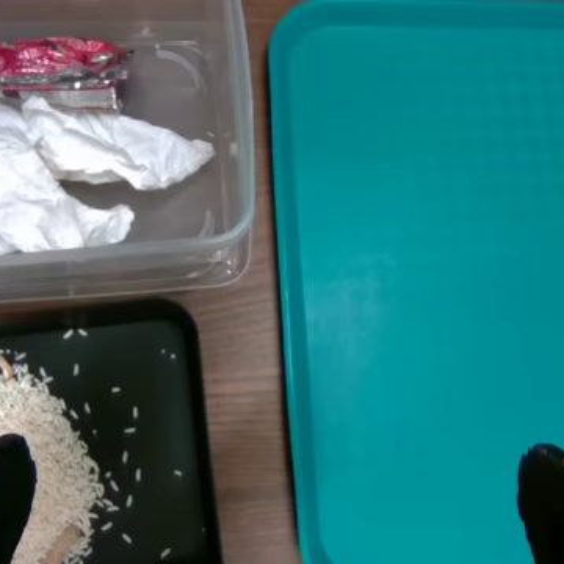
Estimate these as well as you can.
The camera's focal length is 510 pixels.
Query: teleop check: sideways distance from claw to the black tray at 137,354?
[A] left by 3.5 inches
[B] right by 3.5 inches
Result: A
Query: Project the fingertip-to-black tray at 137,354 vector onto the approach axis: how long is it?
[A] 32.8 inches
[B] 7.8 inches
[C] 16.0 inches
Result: B
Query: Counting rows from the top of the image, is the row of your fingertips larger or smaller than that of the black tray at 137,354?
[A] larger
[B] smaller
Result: A
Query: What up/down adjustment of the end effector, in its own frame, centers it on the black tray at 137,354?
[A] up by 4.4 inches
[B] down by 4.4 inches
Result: B
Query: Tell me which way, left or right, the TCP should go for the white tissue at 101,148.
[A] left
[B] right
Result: A
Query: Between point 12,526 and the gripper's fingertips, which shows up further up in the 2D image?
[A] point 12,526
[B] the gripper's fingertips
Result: B
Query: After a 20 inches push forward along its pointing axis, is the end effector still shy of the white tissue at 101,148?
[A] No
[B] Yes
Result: A
